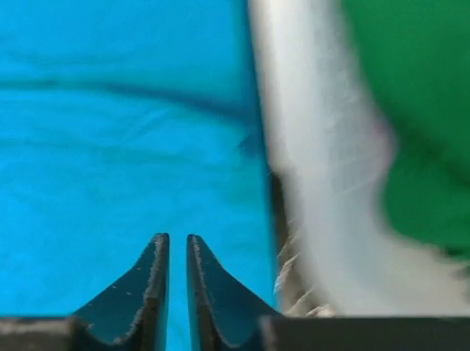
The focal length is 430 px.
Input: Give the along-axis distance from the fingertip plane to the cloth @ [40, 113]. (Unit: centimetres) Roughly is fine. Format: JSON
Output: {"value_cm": 15}
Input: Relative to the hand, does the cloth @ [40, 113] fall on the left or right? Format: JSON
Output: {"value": "left"}
